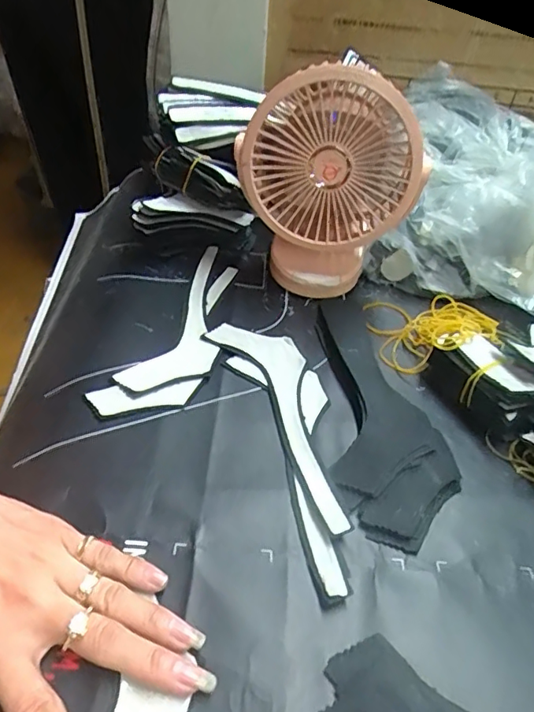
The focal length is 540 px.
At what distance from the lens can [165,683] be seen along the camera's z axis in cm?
23.4

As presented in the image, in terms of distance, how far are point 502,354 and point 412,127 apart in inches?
6.39

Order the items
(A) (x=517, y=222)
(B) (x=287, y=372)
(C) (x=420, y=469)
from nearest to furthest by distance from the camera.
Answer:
(C) (x=420, y=469)
(B) (x=287, y=372)
(A) (x=517, y=222)

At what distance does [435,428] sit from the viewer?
1.144ft

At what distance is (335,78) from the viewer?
362mm

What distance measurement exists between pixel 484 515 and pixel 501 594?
44mm

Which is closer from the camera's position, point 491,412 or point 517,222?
point 491,412

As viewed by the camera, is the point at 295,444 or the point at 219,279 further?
the point at 219,279

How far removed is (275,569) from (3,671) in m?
0.131

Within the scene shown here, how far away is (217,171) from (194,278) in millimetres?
89

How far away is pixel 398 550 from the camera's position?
294 mm

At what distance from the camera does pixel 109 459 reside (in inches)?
12.90

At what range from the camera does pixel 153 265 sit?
464 millimetres

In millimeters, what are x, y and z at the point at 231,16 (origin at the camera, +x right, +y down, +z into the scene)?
(-33, -318, 502)

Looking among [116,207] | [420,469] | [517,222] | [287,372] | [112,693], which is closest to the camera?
[112,693]

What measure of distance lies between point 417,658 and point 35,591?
7.08 inches

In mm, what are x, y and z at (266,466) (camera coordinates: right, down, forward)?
(0, 67, 325)

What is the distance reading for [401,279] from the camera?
463mm

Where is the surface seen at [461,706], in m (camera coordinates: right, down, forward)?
(0.087, 0.157, 0.239)

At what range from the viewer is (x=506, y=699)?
0.243m

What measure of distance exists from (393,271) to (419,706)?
12.70 inches

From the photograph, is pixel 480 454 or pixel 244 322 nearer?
pixel 480 454

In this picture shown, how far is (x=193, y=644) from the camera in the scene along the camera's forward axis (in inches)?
9.71
